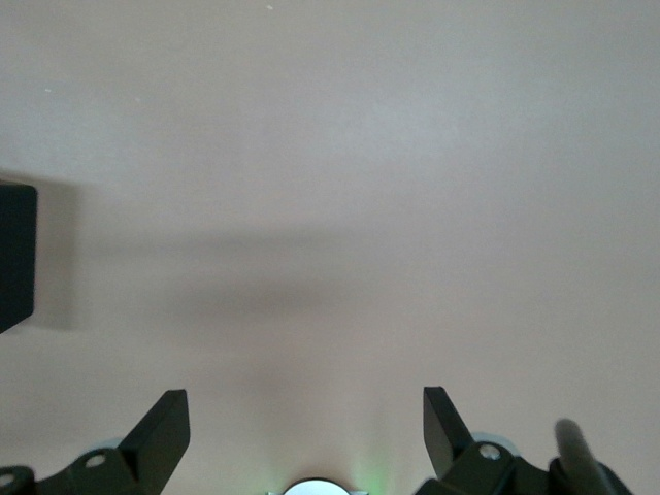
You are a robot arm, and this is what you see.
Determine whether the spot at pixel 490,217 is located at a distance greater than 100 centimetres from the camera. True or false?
false
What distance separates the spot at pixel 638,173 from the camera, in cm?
60.5 centimetres
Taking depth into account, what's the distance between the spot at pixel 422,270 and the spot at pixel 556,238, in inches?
8.5 inches
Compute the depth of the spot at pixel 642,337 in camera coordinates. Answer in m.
0.656 metres
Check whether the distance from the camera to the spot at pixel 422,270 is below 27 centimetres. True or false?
false
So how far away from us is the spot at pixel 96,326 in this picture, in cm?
68.1 centimetres
